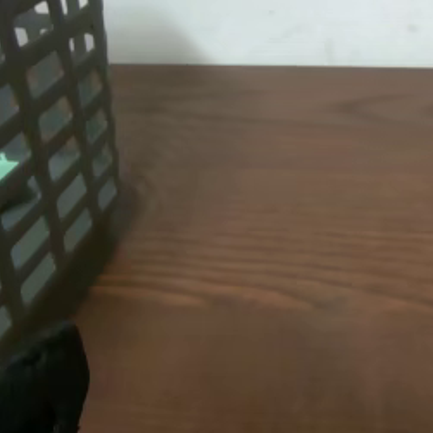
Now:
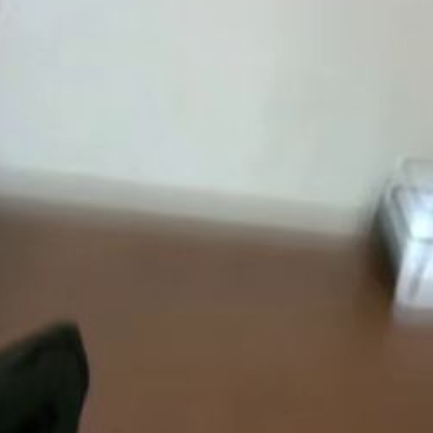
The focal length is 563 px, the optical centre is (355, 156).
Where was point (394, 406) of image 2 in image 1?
out of view
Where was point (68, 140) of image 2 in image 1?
[265, 5]
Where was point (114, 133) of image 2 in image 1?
out of view
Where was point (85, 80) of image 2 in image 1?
out of view
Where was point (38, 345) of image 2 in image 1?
on the gripper
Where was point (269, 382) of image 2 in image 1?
out of view
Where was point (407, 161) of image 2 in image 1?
out of view
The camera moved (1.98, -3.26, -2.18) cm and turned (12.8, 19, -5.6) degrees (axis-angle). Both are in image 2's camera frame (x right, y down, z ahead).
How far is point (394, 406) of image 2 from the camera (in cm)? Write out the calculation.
Match in image 1: out of view, so can't triangulate
Estimated depth ~ 40.1 cm
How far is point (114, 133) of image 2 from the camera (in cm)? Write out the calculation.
Match in image 1: out of view, so can't triangulate
Estimated depth ~ 59.0 cm
